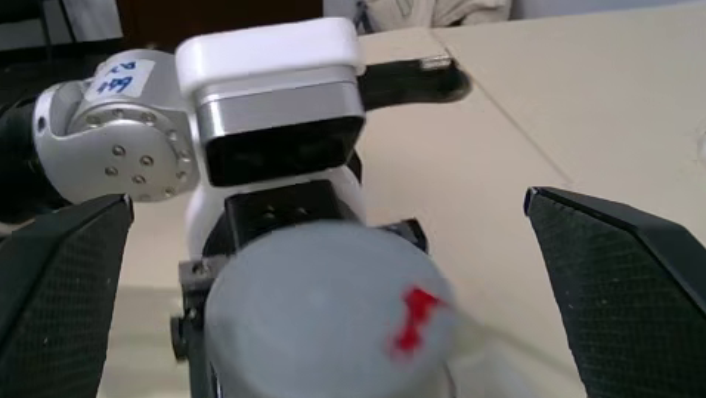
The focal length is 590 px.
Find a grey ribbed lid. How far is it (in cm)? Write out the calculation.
Pixel: (330, 314)
Opposite edges: (206, 323), (452, 323)
Size in pixels = 452 - 206 = 246 px
True size ≈ 3.9 cm
Distance = focal length * true size / size in pixels = 590 * 3.9 / 246 = 9.4 cm
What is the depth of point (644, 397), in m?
0.07
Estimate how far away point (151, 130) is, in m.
0.23
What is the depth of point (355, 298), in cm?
8.9
